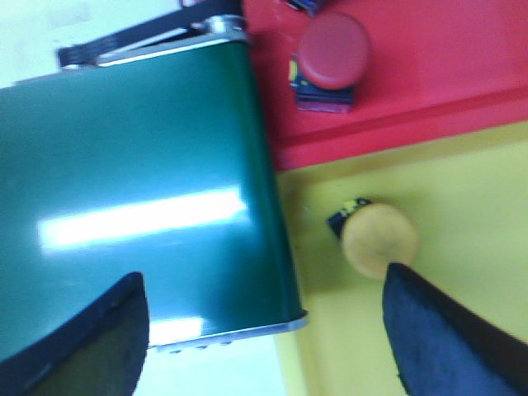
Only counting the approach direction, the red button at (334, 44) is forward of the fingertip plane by twelve centimetres.
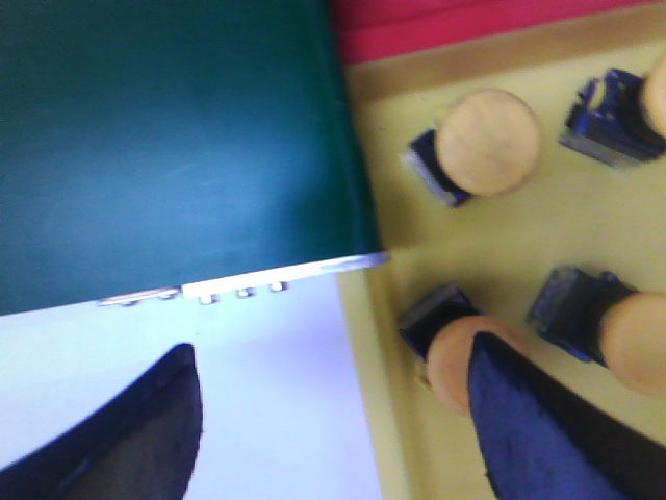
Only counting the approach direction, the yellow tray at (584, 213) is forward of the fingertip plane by sixteen centimetres.
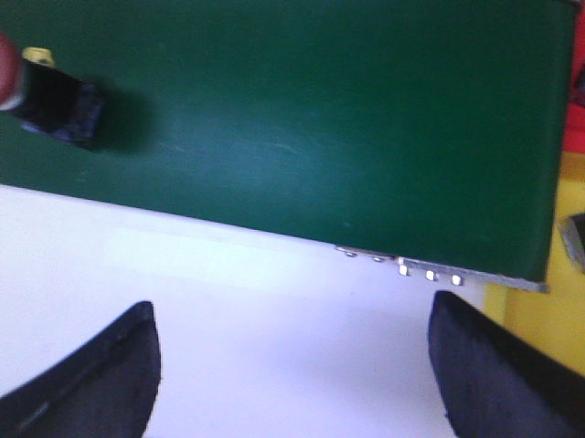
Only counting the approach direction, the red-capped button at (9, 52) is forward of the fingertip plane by fourteen centimetres.
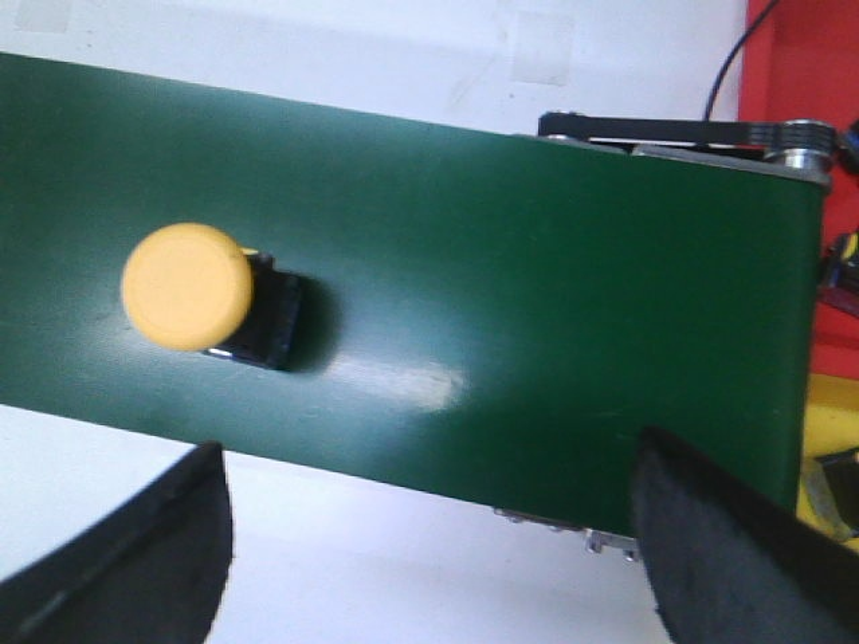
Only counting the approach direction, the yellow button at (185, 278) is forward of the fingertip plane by eight centimetres.
